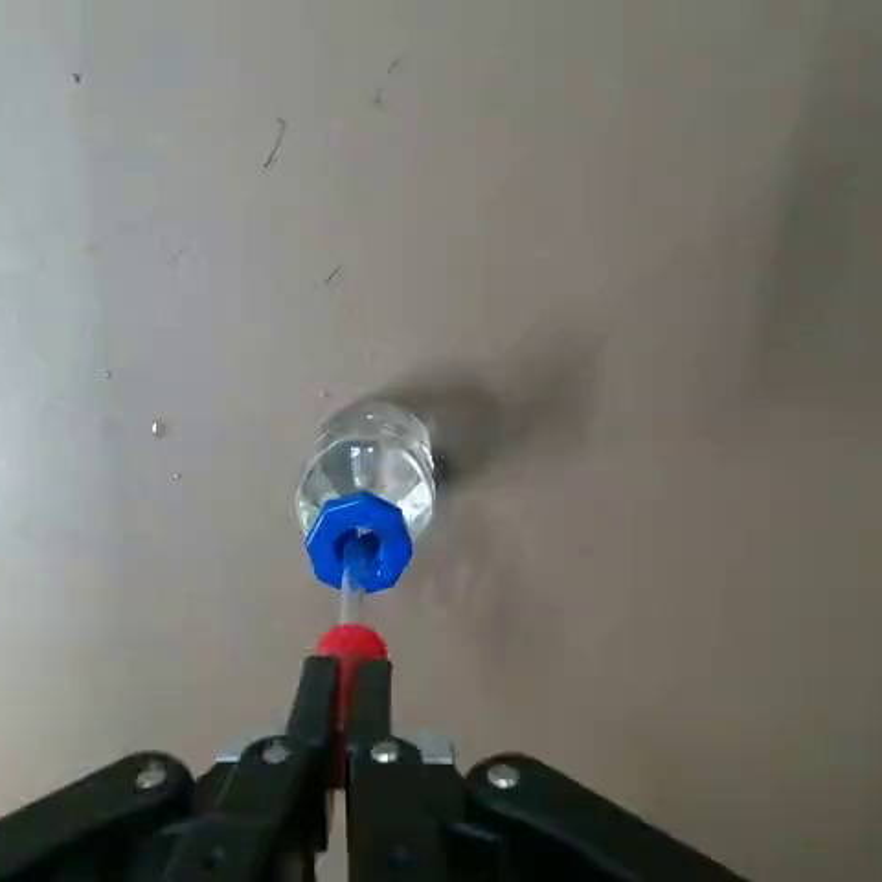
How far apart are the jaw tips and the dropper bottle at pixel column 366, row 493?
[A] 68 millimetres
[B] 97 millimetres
B
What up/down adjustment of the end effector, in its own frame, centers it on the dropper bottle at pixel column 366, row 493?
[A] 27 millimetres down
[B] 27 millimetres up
B
